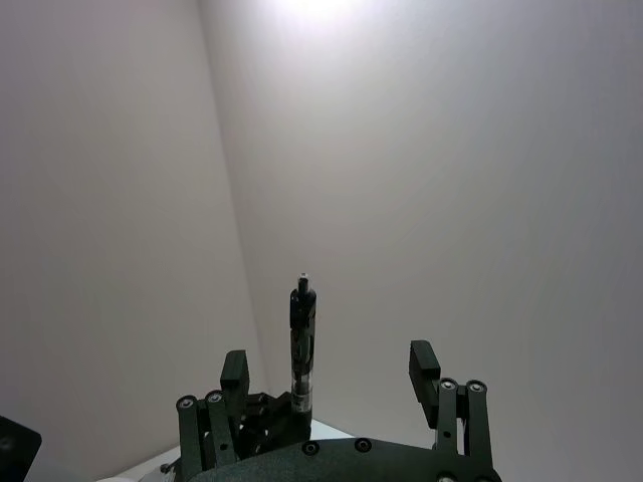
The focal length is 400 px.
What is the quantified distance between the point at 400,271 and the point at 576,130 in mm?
319

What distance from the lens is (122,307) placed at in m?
0.800

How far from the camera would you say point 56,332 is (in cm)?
72.5

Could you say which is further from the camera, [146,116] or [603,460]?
[146,116]

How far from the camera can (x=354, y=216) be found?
713 mm

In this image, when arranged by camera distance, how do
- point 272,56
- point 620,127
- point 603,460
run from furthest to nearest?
point 272,56 → point 603,460 → point 620,127

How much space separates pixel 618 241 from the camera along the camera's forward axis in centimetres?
42.8

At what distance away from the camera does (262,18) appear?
2.637ft

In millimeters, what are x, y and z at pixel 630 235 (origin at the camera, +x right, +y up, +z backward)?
(332, 6, -419)

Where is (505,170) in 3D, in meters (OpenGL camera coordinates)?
(0.241, 0.092, -0.509)

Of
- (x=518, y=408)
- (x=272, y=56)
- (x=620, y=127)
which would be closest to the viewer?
(x=620, y=127)

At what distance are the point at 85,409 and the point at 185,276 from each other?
1.036ft

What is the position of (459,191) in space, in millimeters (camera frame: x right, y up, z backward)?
(198, 71, -559)

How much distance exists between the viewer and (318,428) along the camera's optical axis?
868mm

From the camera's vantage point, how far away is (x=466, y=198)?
21.78 inches

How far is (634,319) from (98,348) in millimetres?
859

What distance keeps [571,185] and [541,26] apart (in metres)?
0.188

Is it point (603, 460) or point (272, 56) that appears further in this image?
point (272, 56)

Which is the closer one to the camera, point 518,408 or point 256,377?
point 518,408

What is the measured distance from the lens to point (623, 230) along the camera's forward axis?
1.388 ft

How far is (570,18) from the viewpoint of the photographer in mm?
432

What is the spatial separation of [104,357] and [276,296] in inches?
14.77

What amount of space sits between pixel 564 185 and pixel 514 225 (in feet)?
0.246
